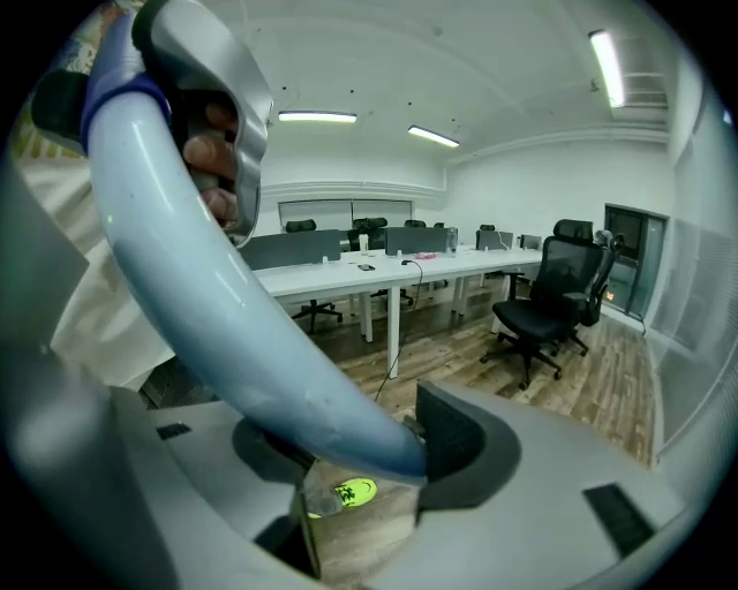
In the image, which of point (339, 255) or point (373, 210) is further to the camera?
point (373, 210)

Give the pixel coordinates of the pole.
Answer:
[220,301]

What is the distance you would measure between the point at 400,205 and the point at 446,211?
1427 mm

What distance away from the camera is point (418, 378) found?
4.045 ft

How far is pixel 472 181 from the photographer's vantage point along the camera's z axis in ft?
12.184

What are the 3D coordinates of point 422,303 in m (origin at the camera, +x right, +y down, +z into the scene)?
(0.743, 0.129, 2.515)

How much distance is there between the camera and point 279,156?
3.018m

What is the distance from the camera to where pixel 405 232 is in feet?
4.936

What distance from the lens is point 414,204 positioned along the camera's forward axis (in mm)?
4785

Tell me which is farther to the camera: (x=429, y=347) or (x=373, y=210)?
(x=373, y=210)

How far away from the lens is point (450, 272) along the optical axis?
107.2 cm

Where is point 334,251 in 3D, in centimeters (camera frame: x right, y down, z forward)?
(-30.3, -35.1, 137.3)

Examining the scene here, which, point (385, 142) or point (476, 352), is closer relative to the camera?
point (476, 352)

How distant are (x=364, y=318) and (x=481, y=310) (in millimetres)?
1684

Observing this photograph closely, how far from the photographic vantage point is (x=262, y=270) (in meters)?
1.226

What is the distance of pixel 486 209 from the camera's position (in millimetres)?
3616

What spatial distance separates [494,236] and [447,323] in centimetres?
131.1

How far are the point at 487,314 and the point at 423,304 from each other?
0.894 meters
